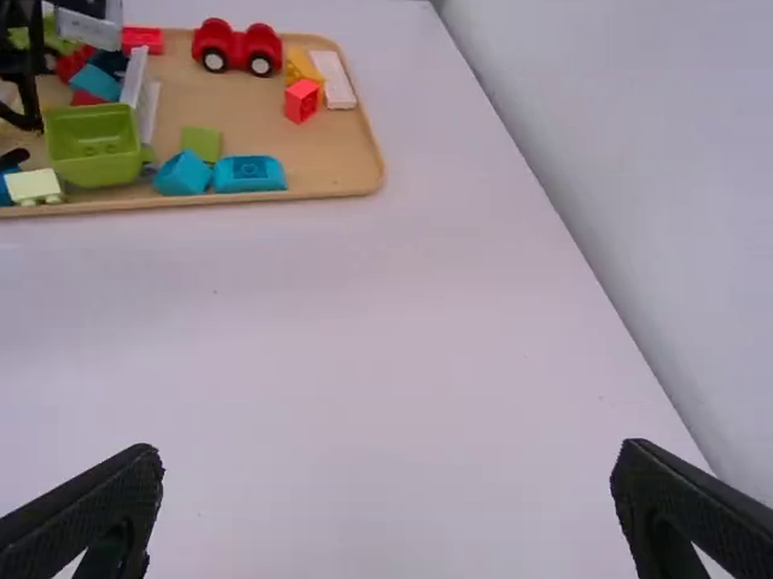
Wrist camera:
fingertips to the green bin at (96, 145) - 43 cm.
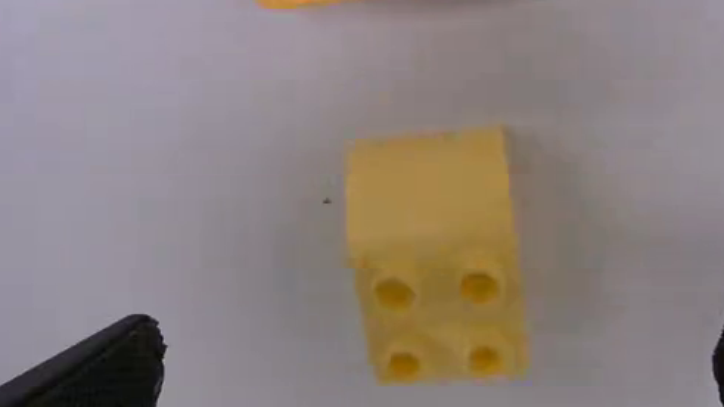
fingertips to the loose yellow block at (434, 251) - 2 cm.
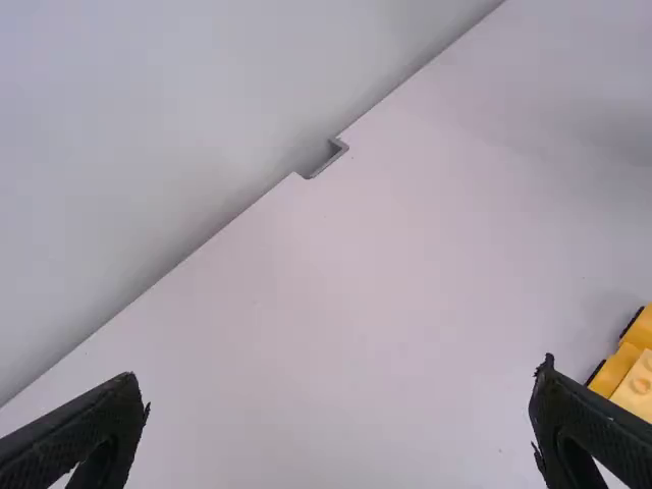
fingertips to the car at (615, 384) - 22 cm.
